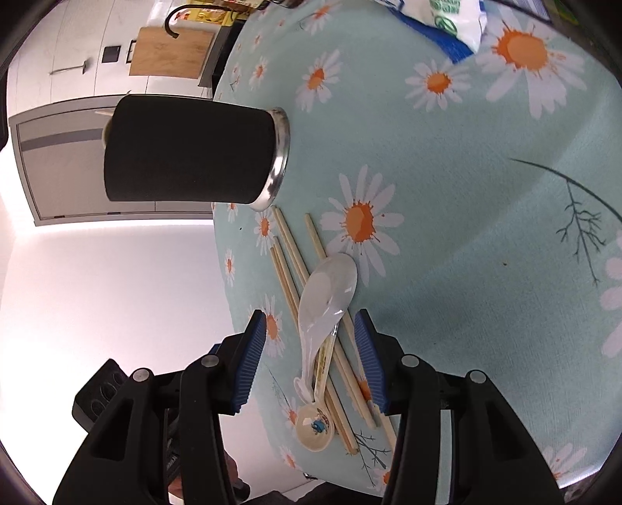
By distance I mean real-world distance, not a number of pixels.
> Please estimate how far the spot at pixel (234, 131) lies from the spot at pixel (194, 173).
5.0 cm
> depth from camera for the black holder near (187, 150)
16.1 cm
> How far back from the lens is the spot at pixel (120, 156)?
13.1 cm
